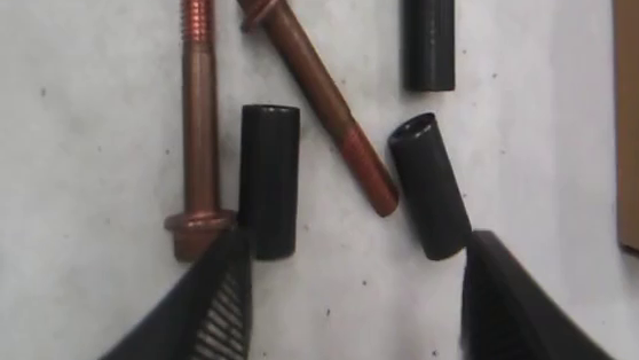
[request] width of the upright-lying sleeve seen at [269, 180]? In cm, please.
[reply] 1.5 centimetres
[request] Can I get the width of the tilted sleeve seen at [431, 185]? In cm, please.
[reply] 1.6 centimetres
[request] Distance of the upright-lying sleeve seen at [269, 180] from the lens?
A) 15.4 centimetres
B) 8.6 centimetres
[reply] A) 15.4 centimetres
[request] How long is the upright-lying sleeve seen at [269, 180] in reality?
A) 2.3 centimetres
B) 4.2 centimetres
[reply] B) 4.2 centimetres
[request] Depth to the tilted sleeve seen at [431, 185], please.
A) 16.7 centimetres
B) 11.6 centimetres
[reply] A) 16.7 centimetres
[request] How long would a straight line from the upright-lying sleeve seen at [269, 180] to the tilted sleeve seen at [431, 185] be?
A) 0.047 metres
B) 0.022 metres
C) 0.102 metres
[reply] A) 0.047 metres
